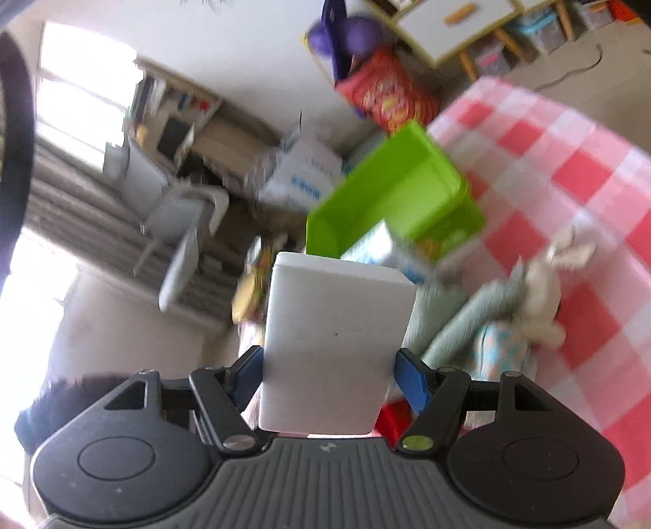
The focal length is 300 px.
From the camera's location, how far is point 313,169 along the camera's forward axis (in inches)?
46.09

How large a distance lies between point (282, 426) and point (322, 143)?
4.164 ft

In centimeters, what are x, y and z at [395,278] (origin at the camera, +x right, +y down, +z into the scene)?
(2.6, -0.1, 11.6)

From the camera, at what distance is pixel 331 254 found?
496mm

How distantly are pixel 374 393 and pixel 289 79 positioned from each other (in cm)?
138.2

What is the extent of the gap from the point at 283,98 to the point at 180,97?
1.972 ft

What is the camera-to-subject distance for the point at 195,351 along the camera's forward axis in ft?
5.811

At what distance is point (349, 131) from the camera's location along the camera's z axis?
1.331 meters

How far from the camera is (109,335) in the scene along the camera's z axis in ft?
4.634

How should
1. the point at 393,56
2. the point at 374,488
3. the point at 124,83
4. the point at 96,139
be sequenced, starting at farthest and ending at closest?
the point at 96,139 → the point at 124,83 → the point at 393,56 → the point at 374,488

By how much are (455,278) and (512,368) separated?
0.157 meters

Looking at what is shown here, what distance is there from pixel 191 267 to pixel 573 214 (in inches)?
47.41

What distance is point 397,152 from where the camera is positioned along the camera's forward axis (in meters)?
0.426

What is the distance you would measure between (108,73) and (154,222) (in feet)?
3.407

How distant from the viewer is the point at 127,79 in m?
1.173

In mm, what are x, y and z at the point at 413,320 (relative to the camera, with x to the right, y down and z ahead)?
(71, 32, 245)

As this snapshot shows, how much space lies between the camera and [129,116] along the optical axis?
126.4cm

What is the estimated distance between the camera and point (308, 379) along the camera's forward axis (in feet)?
0.394

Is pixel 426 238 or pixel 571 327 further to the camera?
pixel 426 238

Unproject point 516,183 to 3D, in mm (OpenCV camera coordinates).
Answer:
(211, -111, 281)

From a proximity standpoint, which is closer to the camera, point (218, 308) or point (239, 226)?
point (218, 308)

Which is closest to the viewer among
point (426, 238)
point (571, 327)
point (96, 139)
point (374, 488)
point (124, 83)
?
point (374, 488)

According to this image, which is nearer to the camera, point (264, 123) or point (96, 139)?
point (264, 123)
